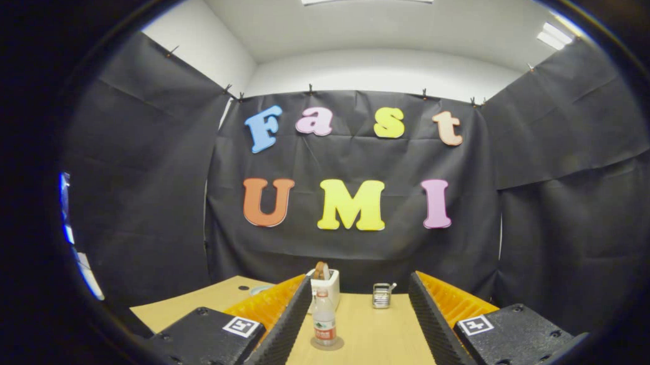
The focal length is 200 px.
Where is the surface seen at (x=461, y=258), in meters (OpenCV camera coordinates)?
(0.678, 0.437, 0.790)

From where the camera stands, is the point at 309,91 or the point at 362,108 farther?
the point at 309,91

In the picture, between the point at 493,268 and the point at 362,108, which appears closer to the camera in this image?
the point at 493,268

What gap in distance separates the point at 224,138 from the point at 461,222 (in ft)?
5.333

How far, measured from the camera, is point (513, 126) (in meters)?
0.751

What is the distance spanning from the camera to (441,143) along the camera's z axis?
3.359ft

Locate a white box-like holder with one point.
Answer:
(329, 283)

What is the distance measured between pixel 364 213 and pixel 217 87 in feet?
5.250

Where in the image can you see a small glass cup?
(382, 295)

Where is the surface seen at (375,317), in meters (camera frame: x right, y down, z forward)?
(0.149, 0.524, 0.529)

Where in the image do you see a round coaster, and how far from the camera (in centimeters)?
(327, 343), 37.4 centimeters

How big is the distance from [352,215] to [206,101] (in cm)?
141.7

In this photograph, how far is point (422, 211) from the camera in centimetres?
91.2

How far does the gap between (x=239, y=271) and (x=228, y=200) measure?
1.688ft

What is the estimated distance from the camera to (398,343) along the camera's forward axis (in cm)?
34.8

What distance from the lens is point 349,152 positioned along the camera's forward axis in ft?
3.697

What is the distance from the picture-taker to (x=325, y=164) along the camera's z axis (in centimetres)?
113.4

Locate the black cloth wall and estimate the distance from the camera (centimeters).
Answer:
(353, 246), 93.7 centimeters

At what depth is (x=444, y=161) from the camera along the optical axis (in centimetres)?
98.9

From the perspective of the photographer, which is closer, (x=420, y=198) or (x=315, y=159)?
(x=420, y=198)

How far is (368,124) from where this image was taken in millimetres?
1167
